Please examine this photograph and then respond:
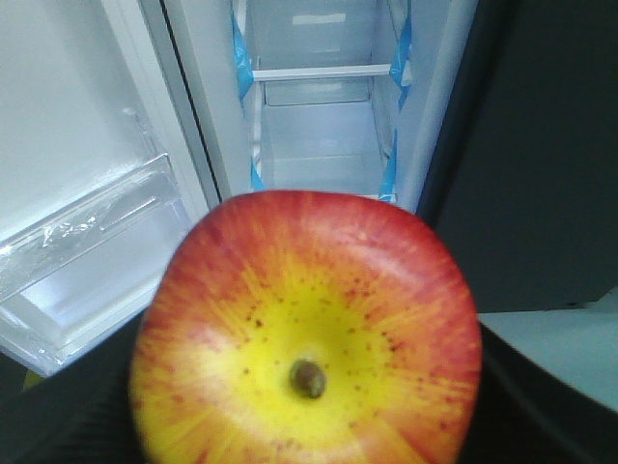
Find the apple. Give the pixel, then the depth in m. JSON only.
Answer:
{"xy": [307, 320], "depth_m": 0.086}

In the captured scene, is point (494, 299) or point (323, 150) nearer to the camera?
point (494, 299)

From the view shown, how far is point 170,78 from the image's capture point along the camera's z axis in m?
0.565

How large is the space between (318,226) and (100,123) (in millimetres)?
532

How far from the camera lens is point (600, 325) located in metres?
1.184

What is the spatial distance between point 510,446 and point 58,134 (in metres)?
0.560

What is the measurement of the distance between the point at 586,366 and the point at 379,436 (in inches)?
50.29

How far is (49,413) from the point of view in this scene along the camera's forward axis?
7.3 cm

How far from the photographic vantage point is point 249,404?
0.260 ft

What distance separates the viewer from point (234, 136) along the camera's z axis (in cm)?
82.9

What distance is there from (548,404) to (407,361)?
2.3cm

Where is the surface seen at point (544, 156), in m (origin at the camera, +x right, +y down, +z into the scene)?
(0.352, -0.090, 0.713)

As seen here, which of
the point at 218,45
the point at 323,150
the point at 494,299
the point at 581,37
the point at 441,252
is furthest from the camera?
the point at 323,150

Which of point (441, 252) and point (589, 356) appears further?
point (589, 356)

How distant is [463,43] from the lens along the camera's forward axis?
63.8cm

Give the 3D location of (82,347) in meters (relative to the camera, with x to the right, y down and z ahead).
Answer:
(-0.355, 0.207, 0.756)

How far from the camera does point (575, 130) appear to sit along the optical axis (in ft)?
2.205

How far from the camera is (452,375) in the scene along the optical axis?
3.29 inches
